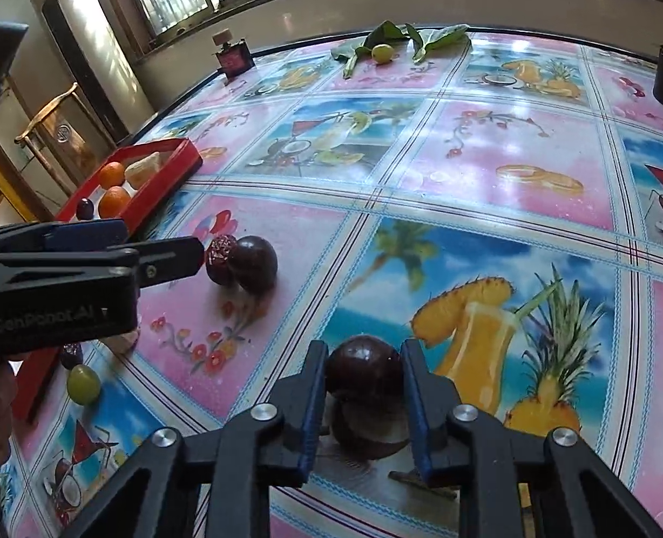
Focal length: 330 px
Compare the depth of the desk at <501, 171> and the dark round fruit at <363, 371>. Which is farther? Looks like the desk.
